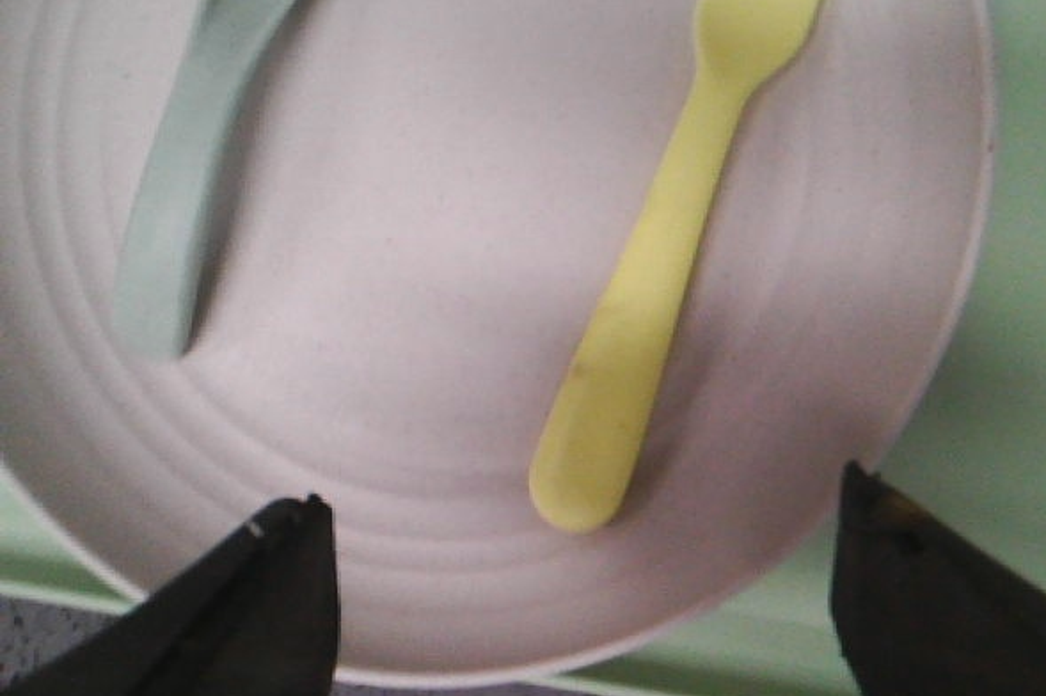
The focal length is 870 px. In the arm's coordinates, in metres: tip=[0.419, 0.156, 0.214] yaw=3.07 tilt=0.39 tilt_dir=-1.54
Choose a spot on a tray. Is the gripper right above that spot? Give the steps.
Tray: at (1016, 448)
Spot straight below the gripper: (596, 470)
Gap right in the image ≈ 0.097 m
Gap up in the image ≈ 0.002 m
Image right, in the arm's axes = (cos(yaw), sin(yaw)) = (cos(3.07), sin(3.07)) = (-0.997, 0.072)
Image up, in the arm's axes = (-sin(yaw), cos(yaw)) = (-0.072, -0.997)
Move = gap right × image right + gap up × image up = 0.097 × (-0.997, 0.072) + 0.002 × (-0.072, -0.997) = (-0.097, 0.005) m
New position = tip + move = (0.419, 0.156) + (-0.097, 0.005) = (0.322, 0.161) m
Length of the move = √((-0.097)² + 0.005²) = 0.097 m
Lined up (within 0.02 m)? 0.097 ≥ 0.02, so no
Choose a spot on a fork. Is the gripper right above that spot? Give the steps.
Fork: at (759, 0)
Spot straight below the gripper: (596, 470)
Gap right in the image ≈ 0.038 m
Gap up in the image ≈ 0.104 m
Image right, in the arm's axes = (cos(yaw), sin(yaw)) = (cos(3.07), sin(3.07)) = (-0.997, 0.072)
Image up, in the arm's axes = (-sin(yaw), cos(yaw)) = (-0.072, -0.997)
Move = gap right × image right + gap up × image up = 0.038 × (-0.997, 0.072) + 0.104 × (-0.072, -0.997) = (-0.045, -0.101) m
New position = tip + move = (0.419, 0.156) + (-0.045, -0.101) = (0.374, 0.055) m
Length of the move = √((-0.045)² + (-0.101)²) = 0.111 m
Lined up (within 0.02 m)? 0.111 ≥ 0.02, so no
